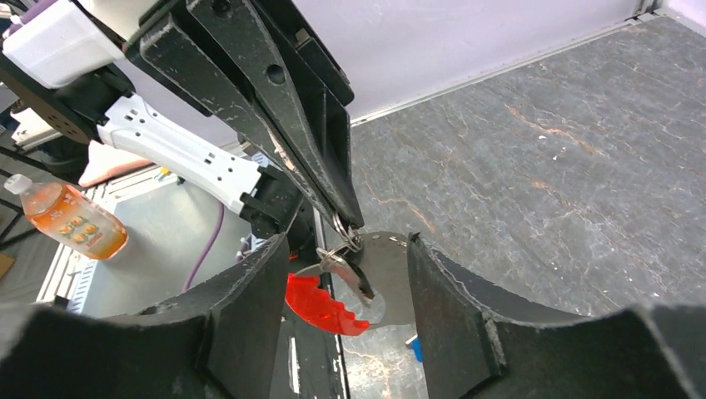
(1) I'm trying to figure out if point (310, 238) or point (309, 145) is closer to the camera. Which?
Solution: Point (309, 145)
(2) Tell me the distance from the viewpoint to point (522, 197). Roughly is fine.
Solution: Around 522 millimetres
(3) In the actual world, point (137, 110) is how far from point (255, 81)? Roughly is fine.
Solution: Around 366 millimetres
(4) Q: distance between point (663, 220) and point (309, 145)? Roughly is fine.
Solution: Around 499 millimetres
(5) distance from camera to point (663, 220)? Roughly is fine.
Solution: Around 446 millimetres
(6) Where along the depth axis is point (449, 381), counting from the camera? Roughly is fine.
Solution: Around 93 millimetres
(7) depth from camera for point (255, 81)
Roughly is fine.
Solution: Around 160 millimetres
